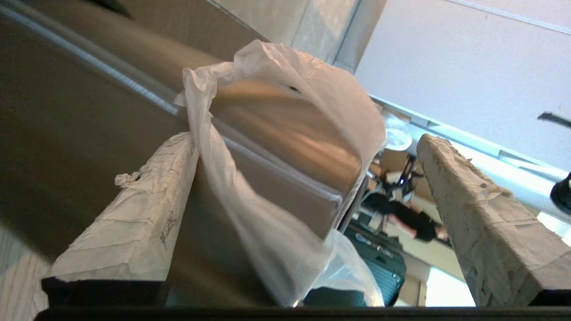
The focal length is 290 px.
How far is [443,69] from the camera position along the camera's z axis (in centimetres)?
91.2

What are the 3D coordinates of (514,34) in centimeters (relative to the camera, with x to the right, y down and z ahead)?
(66.4, -37.5, 83.7)

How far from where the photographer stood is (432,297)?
1390 millimetres

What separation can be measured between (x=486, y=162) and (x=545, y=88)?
58.8cm

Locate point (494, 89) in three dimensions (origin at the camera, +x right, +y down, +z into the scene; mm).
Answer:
(624, -219, 863)

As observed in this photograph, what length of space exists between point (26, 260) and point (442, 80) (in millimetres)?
1059

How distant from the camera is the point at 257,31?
554 mm

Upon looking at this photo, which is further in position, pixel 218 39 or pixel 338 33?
pixel 338 33

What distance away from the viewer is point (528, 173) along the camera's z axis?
126.6cm

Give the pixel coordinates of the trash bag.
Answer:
(285,116)

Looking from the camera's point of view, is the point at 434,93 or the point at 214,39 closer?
the point at 214,39

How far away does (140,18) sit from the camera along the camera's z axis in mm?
333

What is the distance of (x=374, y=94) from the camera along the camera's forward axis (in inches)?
39.32

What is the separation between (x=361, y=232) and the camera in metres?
1.593

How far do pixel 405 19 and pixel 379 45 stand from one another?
0.109 meters

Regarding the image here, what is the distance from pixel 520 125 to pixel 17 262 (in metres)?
1.148

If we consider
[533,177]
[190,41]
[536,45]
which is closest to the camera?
[190,41]

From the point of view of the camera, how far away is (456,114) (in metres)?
0.904
